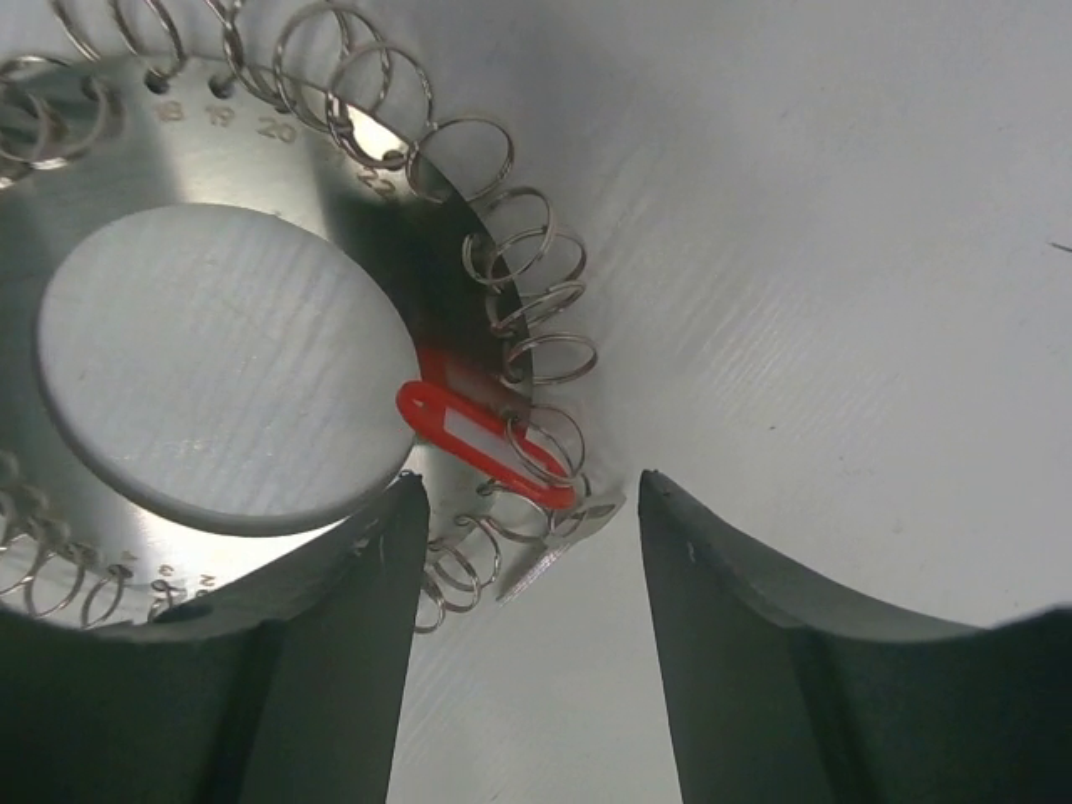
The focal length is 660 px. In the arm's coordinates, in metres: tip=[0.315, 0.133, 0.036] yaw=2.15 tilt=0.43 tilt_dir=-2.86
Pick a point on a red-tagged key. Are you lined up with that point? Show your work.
Red-tagged key: at (463, 427)
Going straight down, the gripper lands at: (521, 441)
Gap right in the picture ~ -0.014 m
Gap up in the picture ~ 0.006 m
Picture right, in the arm's axes = (cos(yaw), sin(yaw)) = (cos(2.15), sin(2.15)) = (-0.547, 0.837)
Picture up, in the arm's axes = (-sin(yaw), cos(yaw)) = (-0.837, -0.547)
Move = gap right * picture right + gap up * picture up = -0.014 * (-0.547, 0.837) + 0.006 * (-0.837, -0.547) = (0.003, -0.015) m
Goal = tip + move = (0.315, 0.133) + (0.003, -0.015) = (0.318, 0.118) m
Distance to move = sqrt(0.003**2 + (-0.015)**2) = 0.015 m
Lined up (within 0.02 m)? 0.015 < 0.02, so yes
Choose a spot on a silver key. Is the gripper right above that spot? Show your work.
Silver key: at (597, 511)
Going straight down, the gripper lands at: (521, 441)
Gap right in the picture ~ 0.022 m
Gap up in the picture ~ -0.028 m
Picture right, in the arm's axes = (cos(yaw), sin(yaw)) = (cos(2.15), sin(2.15)) = (-0.547, 0.837)
Picture up, in the arm's axes = (-sin(yaw), cos(yaw)) = (-0.837, -0.547)
Move = gap right * picture right + gap up * picture up = 0.022 * (-0.547, 0.837) + (-0.028) * (-0.837, -0.547) = (0.011, 0.034) m
Goal = tip + move = (0.315, 0.133) + (0.011, 0.034) = (0.326, 0.167) m
Distance to move = sqrt(0.011**2 + 0.034**2) = 0.036 m
Lined up (within 0.02 m)? 0.036 >= 0.02, so no
